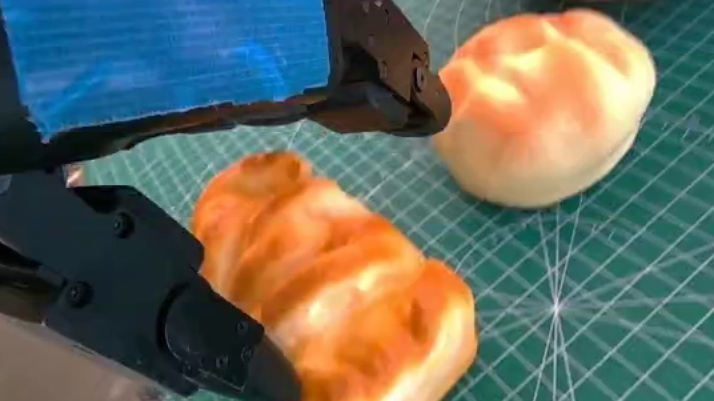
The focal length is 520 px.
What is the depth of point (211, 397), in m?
0.188
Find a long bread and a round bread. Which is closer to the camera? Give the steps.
Long bread: at (327, 295), depth ~ 13.4 cm
Round bread: at (546, 101), depth ~ 16.6 cm
Compare the depths: 13.4 < 16.6
Answer: long bread
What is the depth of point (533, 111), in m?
0.167
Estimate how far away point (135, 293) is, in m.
0.083
